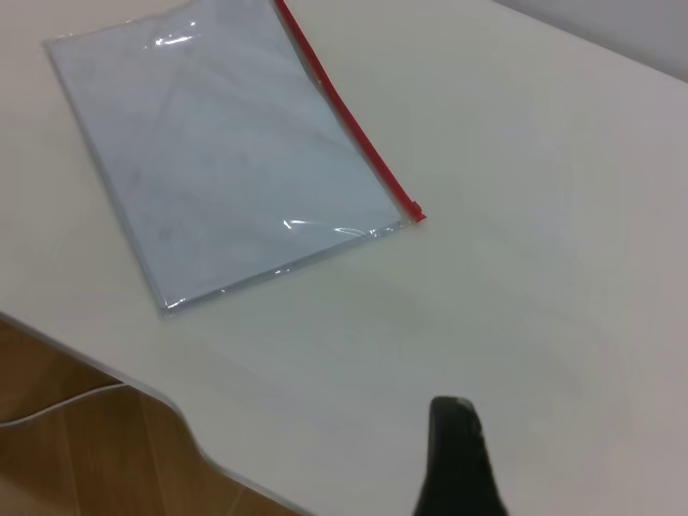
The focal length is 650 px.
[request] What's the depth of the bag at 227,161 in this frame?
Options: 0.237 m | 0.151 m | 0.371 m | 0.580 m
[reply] 0.580 m
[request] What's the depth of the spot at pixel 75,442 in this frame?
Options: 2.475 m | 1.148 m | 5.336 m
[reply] 1.148 m
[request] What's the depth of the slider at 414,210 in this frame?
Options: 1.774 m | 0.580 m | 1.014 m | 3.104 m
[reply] 0.580 m
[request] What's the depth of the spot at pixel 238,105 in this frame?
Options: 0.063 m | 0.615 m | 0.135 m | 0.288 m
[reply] 0.615 m
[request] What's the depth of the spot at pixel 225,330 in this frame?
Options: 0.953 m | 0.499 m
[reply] 0.499 m
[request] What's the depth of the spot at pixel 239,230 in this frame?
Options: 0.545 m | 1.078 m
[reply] 0.545 m
